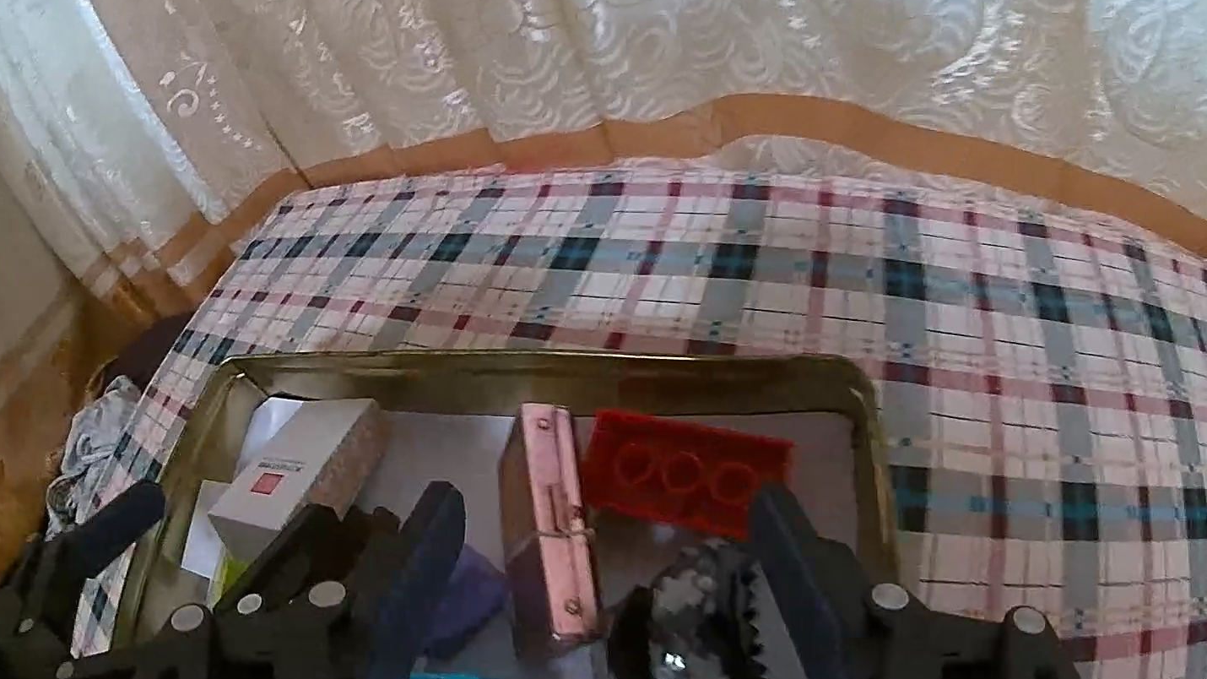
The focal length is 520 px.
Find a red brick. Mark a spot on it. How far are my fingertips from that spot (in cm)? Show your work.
Where the fingertips would meet: at (610, 498), depth ≈ 12.9 cm
Red brick: at (684, 475), depth ≈ 15.3 cm
Forward = object depth - fingertip depth = 15.3 - 12.9 = 2.4 cm
Right of the fingertips ≈ 2.3 cm
Down from the fingertips ≈ 0.0 cm
Straight-line distance = √(forward² + right² + down²) = √(2.4² + 2.3² + 0.0²) = 3.3 cm
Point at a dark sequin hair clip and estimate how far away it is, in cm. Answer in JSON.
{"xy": [700, 659], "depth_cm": 11.4}
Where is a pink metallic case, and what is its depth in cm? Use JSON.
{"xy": [553, 532], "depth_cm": 13.5}
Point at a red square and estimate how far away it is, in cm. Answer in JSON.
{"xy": [266, 484], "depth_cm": 15.4}
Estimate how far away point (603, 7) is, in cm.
22.4
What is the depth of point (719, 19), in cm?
23.1
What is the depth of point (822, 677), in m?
0.067
